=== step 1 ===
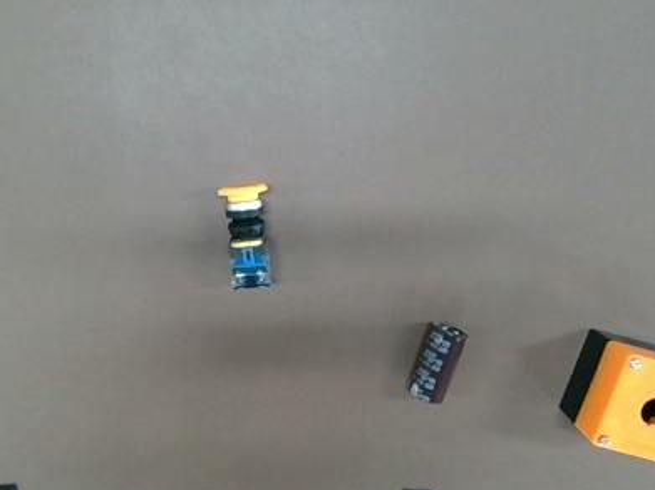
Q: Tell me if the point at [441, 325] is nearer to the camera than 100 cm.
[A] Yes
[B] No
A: A
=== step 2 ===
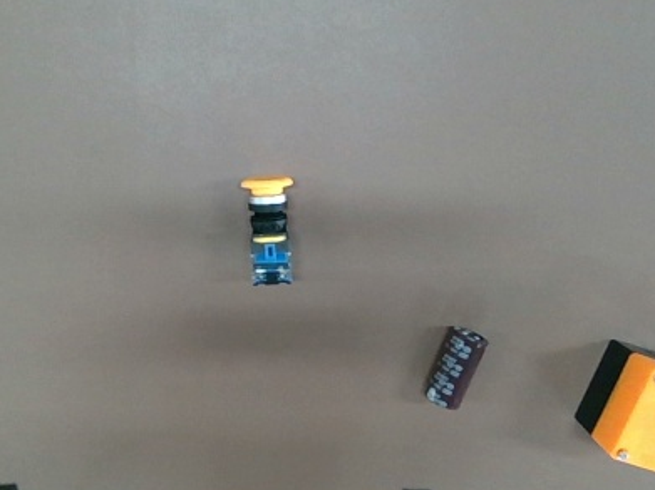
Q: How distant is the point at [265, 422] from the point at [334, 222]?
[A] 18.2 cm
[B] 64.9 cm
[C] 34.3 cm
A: A
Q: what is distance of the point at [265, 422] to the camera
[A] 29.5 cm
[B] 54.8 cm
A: B
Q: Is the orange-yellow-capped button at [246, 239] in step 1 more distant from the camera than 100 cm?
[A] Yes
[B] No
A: B
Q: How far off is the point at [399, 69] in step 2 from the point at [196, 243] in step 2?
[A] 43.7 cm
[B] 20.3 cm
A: B
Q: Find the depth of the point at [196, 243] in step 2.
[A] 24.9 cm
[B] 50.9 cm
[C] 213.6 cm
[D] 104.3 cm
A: B
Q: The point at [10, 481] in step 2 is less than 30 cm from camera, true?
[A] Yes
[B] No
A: B
